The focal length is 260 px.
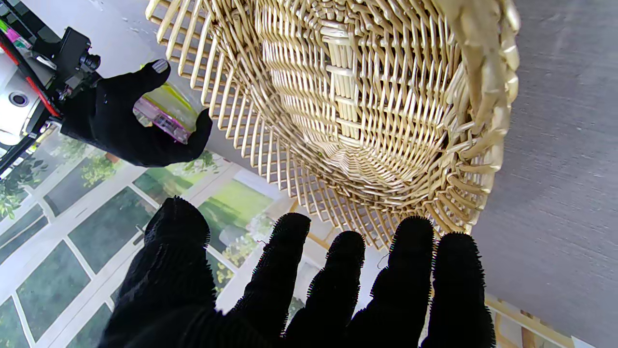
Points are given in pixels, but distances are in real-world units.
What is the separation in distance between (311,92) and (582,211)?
0.708ft

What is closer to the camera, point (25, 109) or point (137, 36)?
point (25, 109)

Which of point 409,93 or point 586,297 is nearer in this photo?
point 409,93

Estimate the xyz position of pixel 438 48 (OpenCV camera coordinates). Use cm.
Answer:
(7.2, -7.2, 13.8)

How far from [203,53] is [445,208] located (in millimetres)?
219

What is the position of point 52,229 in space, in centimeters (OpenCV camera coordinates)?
(-68.2, 12.1, 71.1)

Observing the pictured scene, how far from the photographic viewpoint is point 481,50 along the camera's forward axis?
0.232ft

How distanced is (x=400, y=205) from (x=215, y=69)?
209 mm

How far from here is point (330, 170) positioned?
31.7 centimetres

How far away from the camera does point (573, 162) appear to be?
156 millimetres

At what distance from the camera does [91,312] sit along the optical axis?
565 mm

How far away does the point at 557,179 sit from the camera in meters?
0.17

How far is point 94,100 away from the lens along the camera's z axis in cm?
26.7

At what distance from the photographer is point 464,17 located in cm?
6.9

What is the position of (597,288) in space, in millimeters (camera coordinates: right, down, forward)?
(274, 96, 238)

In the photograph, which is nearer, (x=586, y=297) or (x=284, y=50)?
(x=284, y=50)

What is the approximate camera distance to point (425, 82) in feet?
0.52

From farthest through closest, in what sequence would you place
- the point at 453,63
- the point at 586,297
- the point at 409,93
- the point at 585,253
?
the point at 586,297 → the point at 585,253 → the point at 409,93 → the point at 453,63

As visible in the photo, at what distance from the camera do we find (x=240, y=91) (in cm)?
24.2

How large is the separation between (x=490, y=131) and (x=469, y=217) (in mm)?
64

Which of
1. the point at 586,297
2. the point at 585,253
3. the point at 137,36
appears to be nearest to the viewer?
the point at 585,253

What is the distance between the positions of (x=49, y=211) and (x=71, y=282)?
27.4cm

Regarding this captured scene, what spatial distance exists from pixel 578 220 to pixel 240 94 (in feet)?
0.94
